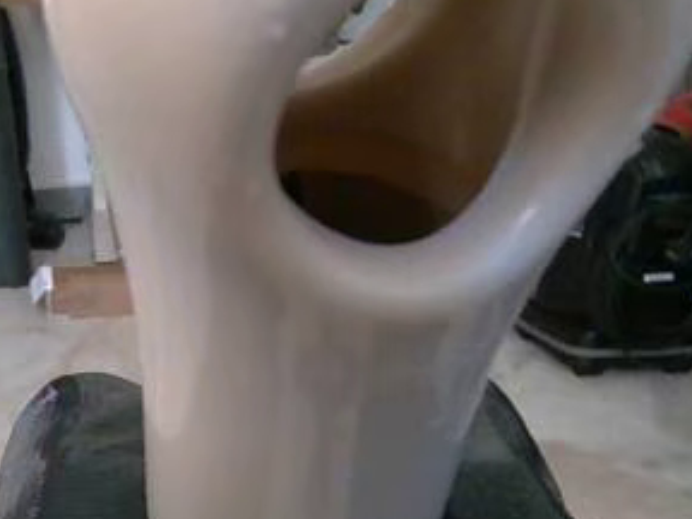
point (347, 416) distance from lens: 5.7 cm
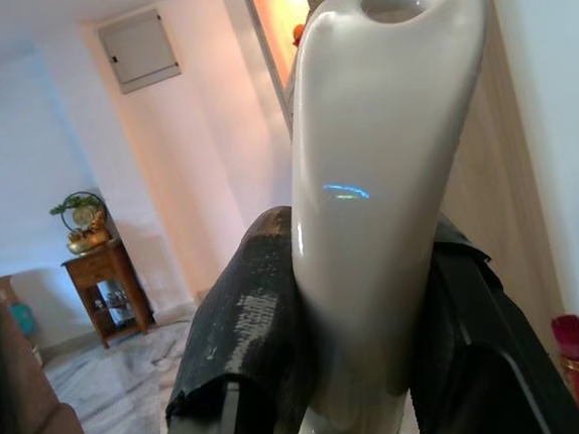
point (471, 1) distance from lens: 6.2 cm
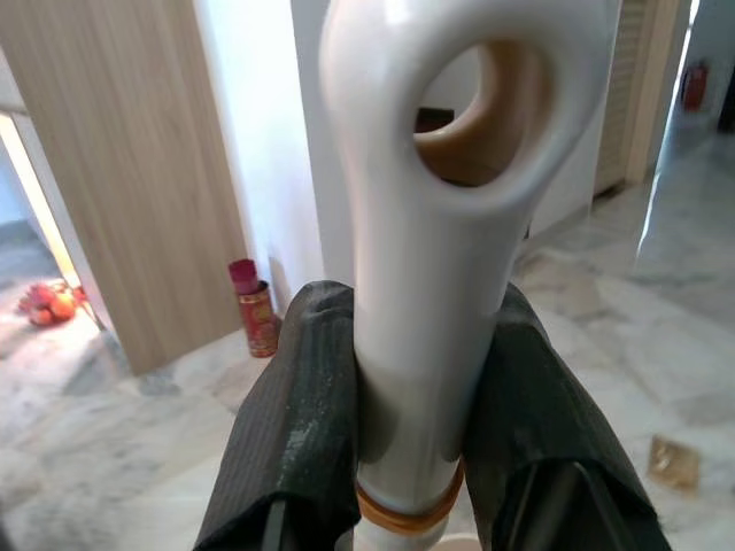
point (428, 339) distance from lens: 6.2 cm
